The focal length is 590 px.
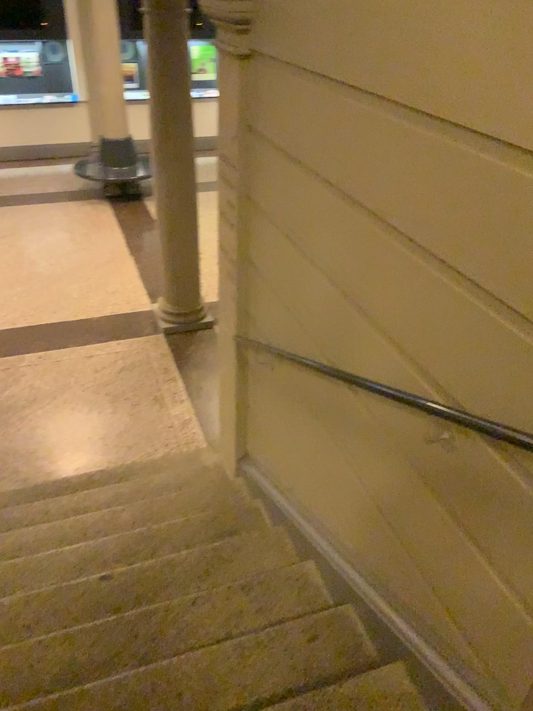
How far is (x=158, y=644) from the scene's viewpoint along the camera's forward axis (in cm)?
218

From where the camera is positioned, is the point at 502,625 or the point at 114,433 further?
the point at 114,433

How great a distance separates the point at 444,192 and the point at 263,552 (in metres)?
1.99

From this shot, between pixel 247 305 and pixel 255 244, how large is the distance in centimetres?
35

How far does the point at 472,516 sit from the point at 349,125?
3.60ft

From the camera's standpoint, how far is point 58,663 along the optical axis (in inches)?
84.1

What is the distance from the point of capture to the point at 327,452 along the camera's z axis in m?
2.22

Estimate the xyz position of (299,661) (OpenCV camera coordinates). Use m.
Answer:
(0.12, 1.07, 2.02)

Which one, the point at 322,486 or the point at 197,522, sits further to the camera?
the point at 197,522

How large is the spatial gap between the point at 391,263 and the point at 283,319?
879mm

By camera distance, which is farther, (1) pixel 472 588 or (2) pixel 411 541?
(2) pixel 411 541

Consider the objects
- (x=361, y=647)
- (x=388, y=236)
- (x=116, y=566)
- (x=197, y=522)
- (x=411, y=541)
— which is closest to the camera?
(x=388, y=236)

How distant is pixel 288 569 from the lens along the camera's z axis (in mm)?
2590

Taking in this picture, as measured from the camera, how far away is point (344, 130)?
1.71m

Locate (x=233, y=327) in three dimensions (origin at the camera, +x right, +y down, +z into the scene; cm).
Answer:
(-17, -10, 304)

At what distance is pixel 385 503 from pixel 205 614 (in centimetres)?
97

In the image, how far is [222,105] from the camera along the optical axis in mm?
2607

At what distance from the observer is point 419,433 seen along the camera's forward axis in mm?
1605

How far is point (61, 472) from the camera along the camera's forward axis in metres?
4.11

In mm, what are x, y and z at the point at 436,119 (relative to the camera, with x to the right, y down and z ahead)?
(379, -508, 1315)

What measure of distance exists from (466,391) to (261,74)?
1.51 m

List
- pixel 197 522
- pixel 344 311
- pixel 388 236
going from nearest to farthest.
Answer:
pixel 388 236 → pixel 344 311 → pixel 197 522

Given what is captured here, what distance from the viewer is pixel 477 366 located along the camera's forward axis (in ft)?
4.34
